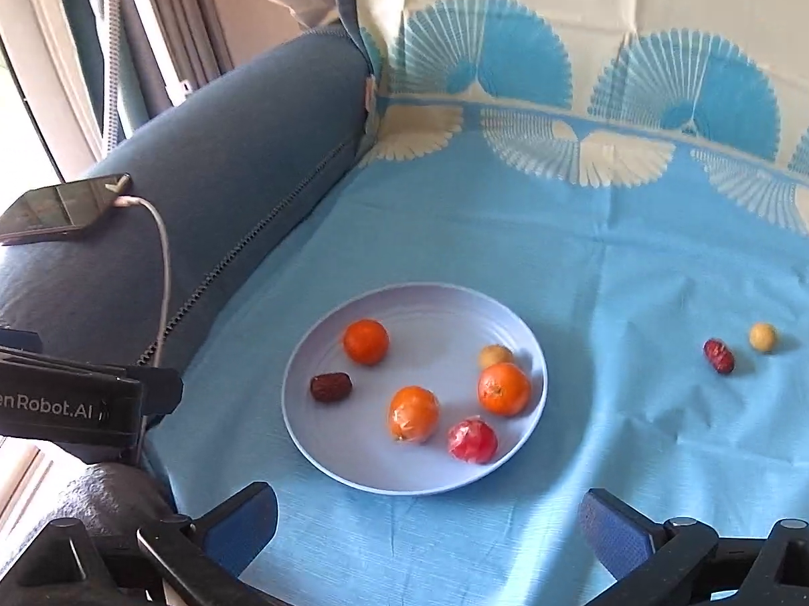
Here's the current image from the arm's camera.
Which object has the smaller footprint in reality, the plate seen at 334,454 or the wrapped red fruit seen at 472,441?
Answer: the wrapped red fruit
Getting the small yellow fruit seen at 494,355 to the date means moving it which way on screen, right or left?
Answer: left
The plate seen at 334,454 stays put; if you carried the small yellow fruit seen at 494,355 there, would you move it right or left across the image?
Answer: left
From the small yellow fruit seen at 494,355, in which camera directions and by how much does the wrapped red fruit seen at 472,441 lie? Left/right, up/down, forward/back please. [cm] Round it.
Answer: left by 2 cm, down by 6 cm and back by 5 cm
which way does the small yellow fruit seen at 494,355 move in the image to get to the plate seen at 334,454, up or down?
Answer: down
